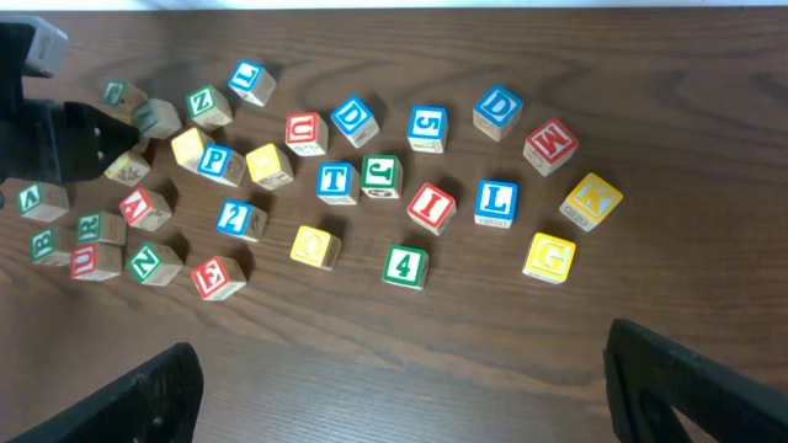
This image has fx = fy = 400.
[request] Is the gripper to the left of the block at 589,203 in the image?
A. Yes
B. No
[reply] A.
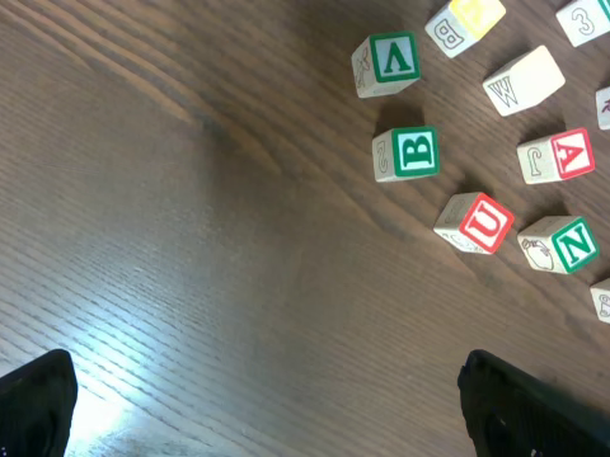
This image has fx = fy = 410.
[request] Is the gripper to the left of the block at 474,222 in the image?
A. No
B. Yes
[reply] B.
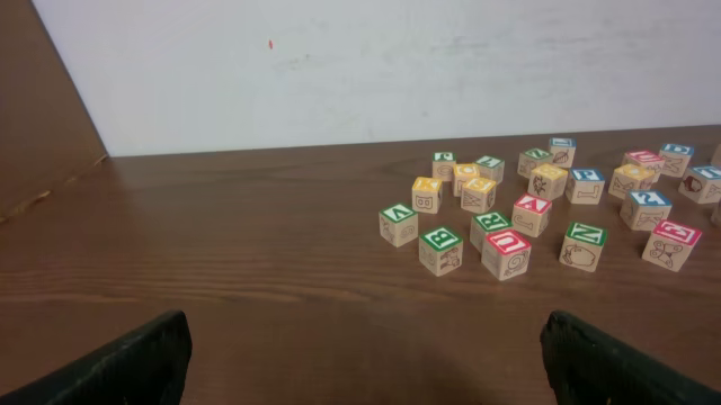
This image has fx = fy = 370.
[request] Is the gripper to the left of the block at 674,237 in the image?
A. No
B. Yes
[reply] B.
